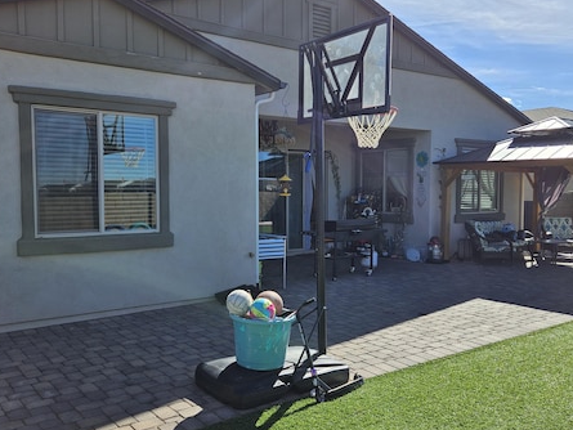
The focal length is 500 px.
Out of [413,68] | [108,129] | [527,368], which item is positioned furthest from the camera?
[413,68]

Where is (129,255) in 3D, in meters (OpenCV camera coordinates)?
(-2.04, 0.52, 6.46)

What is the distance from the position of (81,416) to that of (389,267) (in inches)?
320

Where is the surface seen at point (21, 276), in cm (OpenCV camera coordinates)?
(-303, 70, 566)

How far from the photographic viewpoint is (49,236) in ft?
19.2

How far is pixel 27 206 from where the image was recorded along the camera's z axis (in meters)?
5.65

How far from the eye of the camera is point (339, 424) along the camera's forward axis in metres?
3.55

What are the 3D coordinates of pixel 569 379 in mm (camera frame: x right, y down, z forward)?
(2467, 1431, 4495)

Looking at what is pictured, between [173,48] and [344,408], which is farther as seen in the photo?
[173,48]

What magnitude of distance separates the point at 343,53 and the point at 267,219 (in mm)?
6839

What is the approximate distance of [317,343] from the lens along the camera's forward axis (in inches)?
212

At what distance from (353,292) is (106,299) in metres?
3.81

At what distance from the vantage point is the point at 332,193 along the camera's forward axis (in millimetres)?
12552

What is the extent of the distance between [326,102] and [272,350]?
8.47 feet

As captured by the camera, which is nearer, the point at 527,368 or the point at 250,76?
the point at 527,368

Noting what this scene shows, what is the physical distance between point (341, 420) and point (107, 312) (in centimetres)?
382

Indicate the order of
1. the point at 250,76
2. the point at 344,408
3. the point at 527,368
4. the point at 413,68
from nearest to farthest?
the point at 344,408 → the point at 527,368 → the point at 250,76 → the point at 413,68

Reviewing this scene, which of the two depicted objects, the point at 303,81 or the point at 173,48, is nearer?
the point at 303,81

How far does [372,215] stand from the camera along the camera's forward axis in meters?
11.8

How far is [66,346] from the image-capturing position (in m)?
5.21

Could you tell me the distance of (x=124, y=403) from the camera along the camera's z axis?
12.8 feet

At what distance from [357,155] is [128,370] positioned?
946 centimetres

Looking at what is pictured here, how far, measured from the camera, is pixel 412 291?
8345 mm
